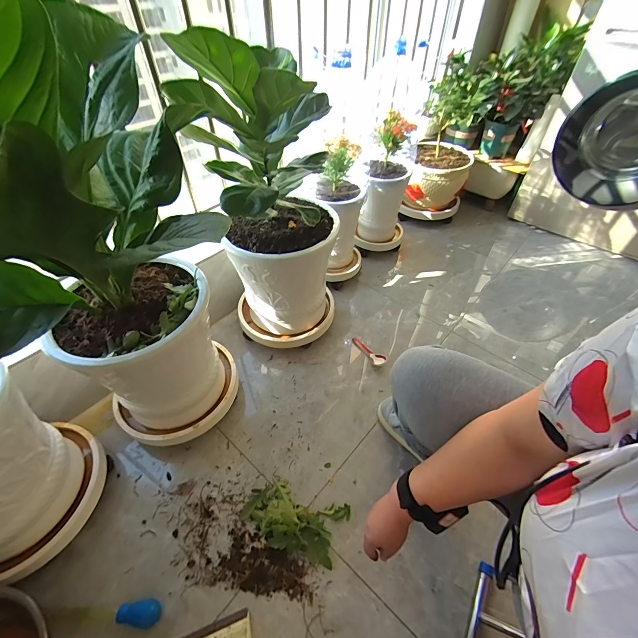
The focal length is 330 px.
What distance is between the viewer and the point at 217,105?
0.704m

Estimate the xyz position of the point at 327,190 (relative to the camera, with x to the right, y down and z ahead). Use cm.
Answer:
(2.9, -42.3, 107.7)

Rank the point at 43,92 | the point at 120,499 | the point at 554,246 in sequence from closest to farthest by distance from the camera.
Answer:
the point at 43,92 < the point at 120,499 < the point at 554,246

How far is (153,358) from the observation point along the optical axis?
2.164 feet

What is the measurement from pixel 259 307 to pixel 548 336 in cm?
169.1

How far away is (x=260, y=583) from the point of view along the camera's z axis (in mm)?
719

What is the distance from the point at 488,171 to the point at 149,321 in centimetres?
156.0

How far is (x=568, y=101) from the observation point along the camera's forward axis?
116.3cm

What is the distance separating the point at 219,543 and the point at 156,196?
2.541 ft

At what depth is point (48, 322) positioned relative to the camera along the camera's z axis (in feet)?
1.778

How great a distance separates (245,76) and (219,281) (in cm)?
66.9

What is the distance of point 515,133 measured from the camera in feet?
4.518

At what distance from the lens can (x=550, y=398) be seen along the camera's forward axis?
12.02 inches

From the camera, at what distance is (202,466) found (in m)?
0.887

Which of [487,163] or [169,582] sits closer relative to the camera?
[169,582]

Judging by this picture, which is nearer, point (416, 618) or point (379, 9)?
point (416, 618)

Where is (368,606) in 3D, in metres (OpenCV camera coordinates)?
(0.105, 0.613, 0.699)

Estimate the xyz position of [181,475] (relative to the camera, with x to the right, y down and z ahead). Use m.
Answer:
(-0.364, 0.416, 0.870)

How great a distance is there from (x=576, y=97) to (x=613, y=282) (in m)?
0.732

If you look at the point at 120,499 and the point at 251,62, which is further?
the point at 120,499

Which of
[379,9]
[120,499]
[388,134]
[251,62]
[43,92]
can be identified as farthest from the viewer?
[379,9]

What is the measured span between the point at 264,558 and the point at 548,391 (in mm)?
733

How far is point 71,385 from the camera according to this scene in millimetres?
917
